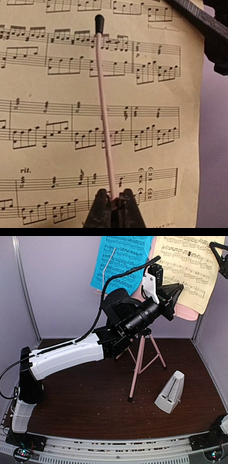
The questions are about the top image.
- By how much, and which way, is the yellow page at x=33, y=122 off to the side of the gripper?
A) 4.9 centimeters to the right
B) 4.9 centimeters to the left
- B
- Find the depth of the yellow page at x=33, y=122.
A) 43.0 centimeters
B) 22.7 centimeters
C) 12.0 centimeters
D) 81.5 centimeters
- C
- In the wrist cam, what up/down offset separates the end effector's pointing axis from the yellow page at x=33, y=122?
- 1.9 centimeters up
